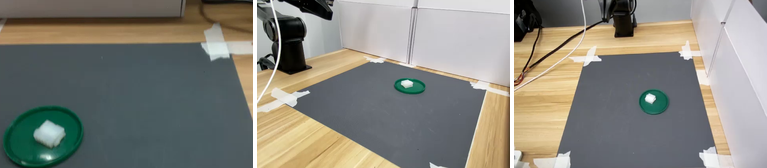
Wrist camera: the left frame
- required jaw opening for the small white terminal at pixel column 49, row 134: 0.03 metres
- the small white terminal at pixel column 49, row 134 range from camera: 0.33 metres
